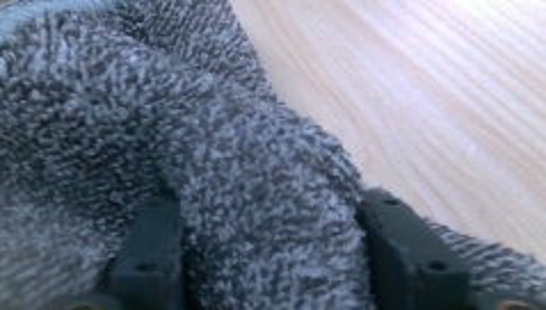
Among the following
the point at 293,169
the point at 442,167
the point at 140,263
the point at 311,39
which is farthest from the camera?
the point at 311,39

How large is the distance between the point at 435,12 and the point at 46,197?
0.144 metres

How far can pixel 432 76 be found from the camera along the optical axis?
0.161m

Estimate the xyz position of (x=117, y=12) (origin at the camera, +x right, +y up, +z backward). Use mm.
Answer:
(-35, 32, -110)

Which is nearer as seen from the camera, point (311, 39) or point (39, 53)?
point (39, 53)

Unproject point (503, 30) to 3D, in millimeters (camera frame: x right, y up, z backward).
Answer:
(76, 41, -178)

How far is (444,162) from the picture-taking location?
14.1 cm

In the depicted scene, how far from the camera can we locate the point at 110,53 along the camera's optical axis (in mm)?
97

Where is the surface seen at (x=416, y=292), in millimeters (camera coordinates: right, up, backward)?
(21, -20, -73)

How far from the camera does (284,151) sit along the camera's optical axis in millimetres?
92

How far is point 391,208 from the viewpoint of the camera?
9.2 cm

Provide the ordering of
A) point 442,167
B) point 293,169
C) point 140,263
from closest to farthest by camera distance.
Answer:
point 140,263 < point 293,169 < point 442,167

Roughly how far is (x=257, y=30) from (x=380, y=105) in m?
0.048

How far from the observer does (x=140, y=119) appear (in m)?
0.094

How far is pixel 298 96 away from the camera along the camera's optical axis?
0.151 metres

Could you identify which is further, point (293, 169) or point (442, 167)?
point (442, 167)

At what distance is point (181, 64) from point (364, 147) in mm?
61

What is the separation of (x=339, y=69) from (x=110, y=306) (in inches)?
4.52

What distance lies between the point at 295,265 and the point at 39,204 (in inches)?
2.04

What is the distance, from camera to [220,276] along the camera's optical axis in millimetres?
82

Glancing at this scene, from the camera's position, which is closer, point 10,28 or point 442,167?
point 10,28

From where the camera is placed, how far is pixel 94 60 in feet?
0.311

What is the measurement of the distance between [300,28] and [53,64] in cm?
9.7
